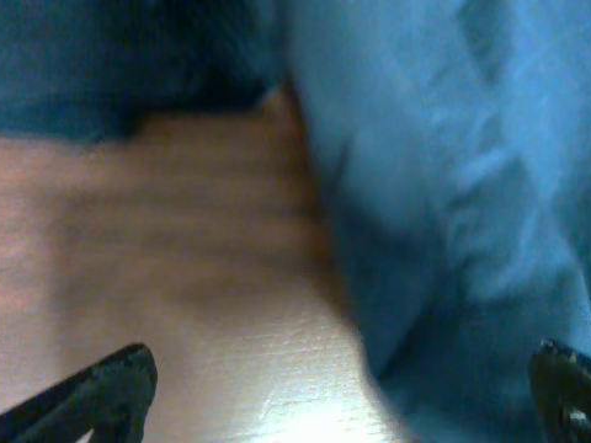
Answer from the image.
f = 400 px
Q: Give the two-axis move, ignoring depth, that centers the gripper on the blue cloth at (520,118). A rough figure will do. Spell it out.
A: right by eight centimetres, then up by four centimetres
Q: What's the forward offset of the blue cloth at (520,118) from the fingertips along the tool axis? A rough figure will do. Spell it out.
A: eleven centimetres
